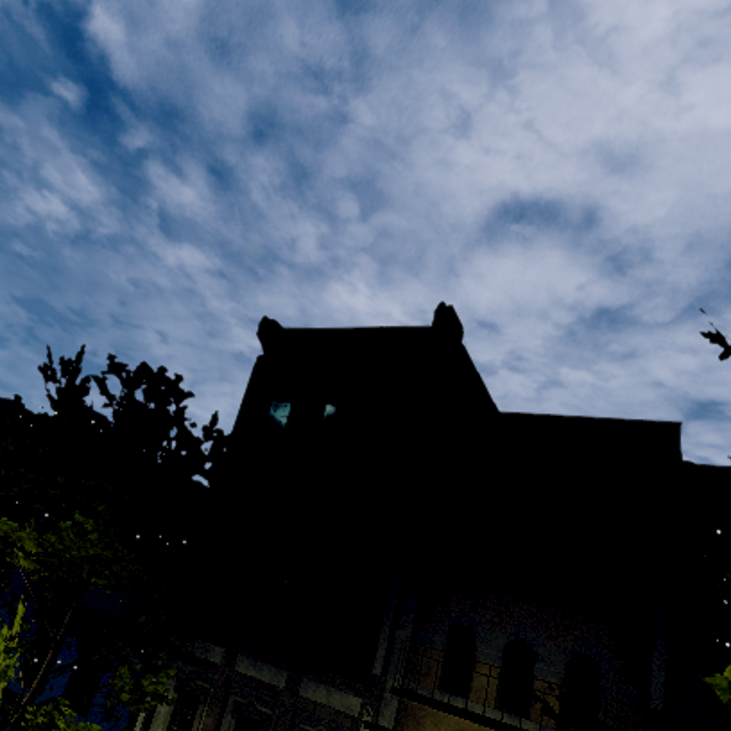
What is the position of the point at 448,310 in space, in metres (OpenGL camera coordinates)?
(1.69, 1.16, -12.55)

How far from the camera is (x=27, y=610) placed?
14177mm

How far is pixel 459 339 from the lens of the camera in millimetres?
13231

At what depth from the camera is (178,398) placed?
33.1 feet

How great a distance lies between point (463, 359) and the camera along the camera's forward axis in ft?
45.4

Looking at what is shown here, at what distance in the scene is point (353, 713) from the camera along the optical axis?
10026 millimetres

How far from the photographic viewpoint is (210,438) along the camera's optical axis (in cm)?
1323

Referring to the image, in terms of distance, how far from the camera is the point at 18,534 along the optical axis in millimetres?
8930

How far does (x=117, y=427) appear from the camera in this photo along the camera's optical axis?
987 centimetres

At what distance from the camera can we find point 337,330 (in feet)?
46.1
